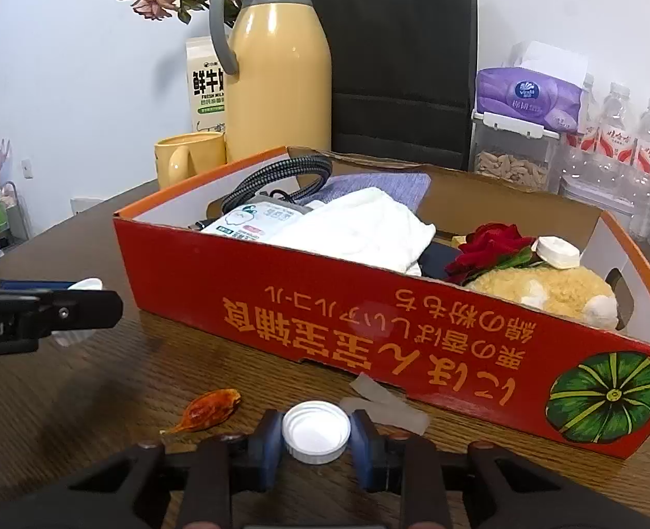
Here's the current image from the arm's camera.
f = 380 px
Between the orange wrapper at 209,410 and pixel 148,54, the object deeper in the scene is pixel 148,54.
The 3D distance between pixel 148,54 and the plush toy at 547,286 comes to 0.960m.
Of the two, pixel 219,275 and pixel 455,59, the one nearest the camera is pixel 219,275.
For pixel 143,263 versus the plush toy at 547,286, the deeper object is pixel 143,263.
